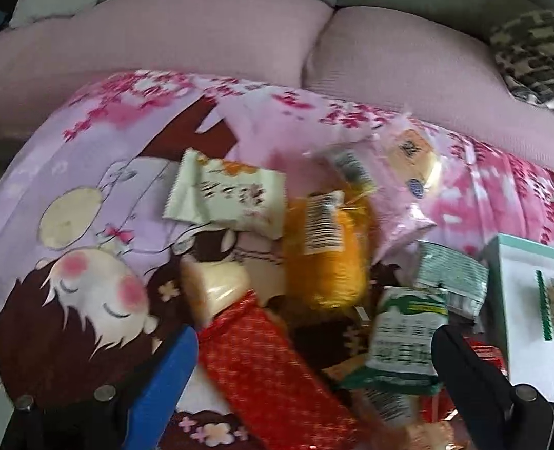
range to the spot at pixel x=189, y=447 (inches) ... 6.0
range to the spot at pixel x=292, y=226 (inches) ... 8.3
range to the spot at pixel x=513, y=171 (inches) ... 12.5
range to the spot at pixel x=259, y=249 (inches) ... 9.2
